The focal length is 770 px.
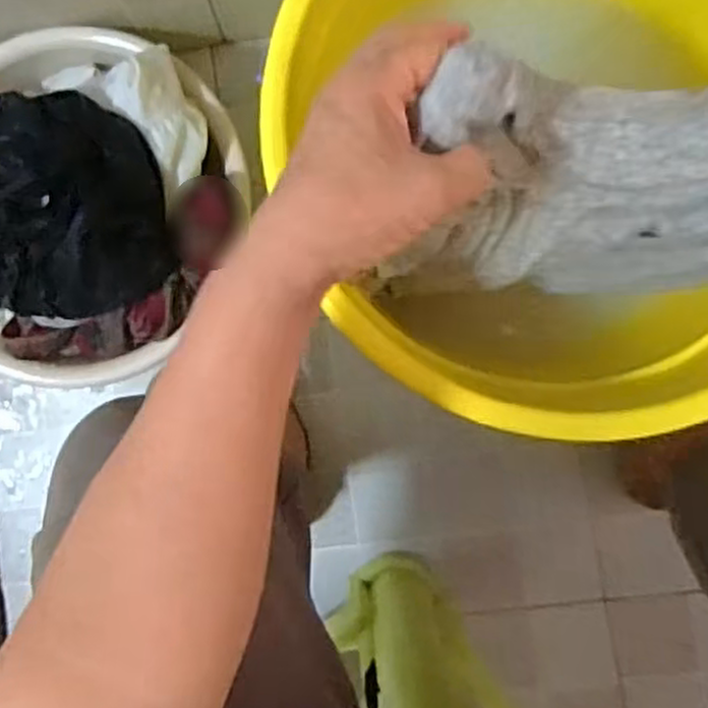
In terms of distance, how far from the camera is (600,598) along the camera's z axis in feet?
2.698

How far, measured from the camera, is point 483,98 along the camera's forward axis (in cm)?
32.8

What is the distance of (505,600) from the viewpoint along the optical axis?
32.97 inches

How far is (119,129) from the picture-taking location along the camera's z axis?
22.81 inches

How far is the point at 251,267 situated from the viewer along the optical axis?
29.6cm

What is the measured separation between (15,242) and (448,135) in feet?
1.209

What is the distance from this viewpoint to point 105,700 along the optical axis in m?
0.271

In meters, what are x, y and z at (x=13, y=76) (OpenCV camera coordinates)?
(-0.345, -0.282, 0.710)

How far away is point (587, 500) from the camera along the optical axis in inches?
32.63

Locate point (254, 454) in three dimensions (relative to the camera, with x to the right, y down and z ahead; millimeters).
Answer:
(-41, 37, 309)

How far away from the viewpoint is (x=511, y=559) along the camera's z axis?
2.764 feet

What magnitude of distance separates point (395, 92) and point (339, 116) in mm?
26

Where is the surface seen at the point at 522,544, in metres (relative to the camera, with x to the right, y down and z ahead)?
(0.158, 0.180, 0.841)

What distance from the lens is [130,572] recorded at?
27.8cm
